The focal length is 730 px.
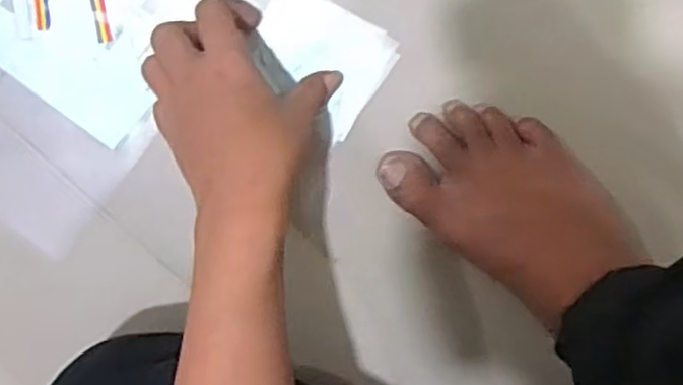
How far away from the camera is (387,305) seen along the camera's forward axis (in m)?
0.546

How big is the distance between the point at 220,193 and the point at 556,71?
26.5cm

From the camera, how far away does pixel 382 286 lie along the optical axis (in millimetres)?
544

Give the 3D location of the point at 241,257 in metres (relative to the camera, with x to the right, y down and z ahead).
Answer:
(-0.053, 0.034, 0.383)

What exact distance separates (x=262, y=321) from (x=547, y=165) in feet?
0.772

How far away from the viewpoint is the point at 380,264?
0.542m

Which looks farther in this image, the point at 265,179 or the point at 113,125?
the point at 113,125

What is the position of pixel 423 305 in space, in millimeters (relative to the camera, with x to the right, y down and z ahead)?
(58, 80, 544)

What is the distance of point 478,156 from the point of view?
19.61 inches

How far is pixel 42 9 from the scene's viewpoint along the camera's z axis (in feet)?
1.646

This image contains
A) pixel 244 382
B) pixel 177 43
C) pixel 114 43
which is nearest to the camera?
pixel 244 382

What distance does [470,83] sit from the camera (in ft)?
1.717

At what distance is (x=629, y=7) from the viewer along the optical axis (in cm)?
51.2

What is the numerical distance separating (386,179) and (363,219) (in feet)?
0.133

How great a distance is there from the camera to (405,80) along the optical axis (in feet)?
1.702

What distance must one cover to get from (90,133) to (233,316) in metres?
0.217

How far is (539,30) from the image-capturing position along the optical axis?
1.698ft

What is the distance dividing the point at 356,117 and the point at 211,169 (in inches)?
5.55

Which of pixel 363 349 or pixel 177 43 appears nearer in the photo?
pixel 177 43

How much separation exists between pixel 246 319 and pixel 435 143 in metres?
0.198

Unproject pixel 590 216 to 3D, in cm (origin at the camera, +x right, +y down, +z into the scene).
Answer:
(16.3, 1.5, 50.2)

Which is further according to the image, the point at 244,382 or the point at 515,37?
the point at 515,37

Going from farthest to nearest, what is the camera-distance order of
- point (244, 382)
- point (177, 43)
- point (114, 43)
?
point (114, 43), point (177, 43), point (244, 382)
